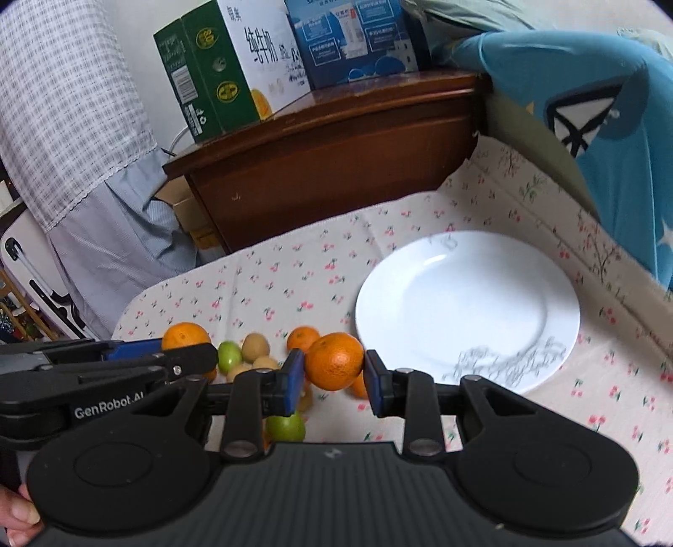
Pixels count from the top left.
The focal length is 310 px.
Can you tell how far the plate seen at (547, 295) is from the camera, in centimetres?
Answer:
23.7
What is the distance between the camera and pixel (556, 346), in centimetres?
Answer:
19.4
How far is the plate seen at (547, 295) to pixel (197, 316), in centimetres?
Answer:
39.7
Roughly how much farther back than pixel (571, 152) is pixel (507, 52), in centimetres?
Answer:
4.3
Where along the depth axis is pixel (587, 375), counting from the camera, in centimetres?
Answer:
17.4
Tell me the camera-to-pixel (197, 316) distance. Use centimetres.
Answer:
37.7
